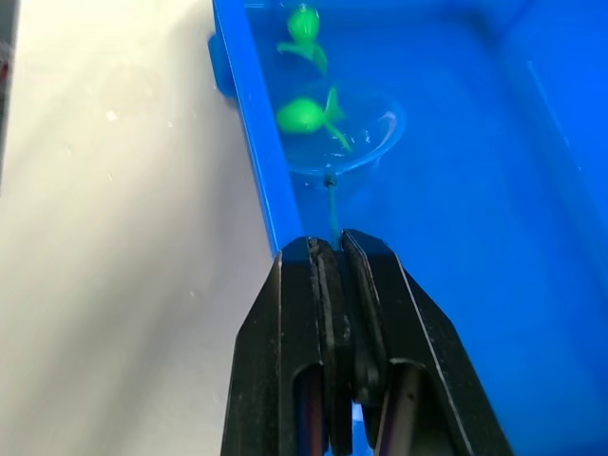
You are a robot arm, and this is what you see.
### Measure how far pixel (510, 47) and pixel (573, 205) are from each other.
Options: 7.6 cm | 11.0 cm
11.0 cm

### Measure how far pixel (162, 83) and pixel (515, 103) are from each other.
Options: 23.0 cm | 42.1 cm | 12.5 cm | 6.8 cm
23.0 cm

### Measure how far pixel (520, 166) and pixel (183, 24) are from each other.
Options: 24.0 cm | 39.0 cm
24.0 cm

### Checking: how far is pixel (515, 103) from my camera right now?
Options: 35.4 cm | 24.1 cm | 11.2 cm | 16.4 cm
24.1 cm

